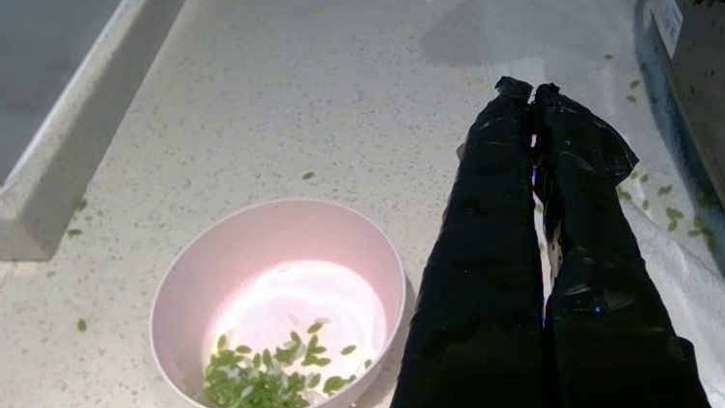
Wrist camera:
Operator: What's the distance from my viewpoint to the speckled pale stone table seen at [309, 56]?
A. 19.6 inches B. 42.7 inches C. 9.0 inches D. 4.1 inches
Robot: A
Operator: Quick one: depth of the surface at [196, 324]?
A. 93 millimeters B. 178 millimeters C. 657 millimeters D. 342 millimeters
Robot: D
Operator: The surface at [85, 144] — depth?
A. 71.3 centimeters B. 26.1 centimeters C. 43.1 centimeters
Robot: C
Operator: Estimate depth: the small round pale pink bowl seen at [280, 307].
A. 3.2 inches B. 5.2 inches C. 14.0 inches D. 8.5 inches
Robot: C
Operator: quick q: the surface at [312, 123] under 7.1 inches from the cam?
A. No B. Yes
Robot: A
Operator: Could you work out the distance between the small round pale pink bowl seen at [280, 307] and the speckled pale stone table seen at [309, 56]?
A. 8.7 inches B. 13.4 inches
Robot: A
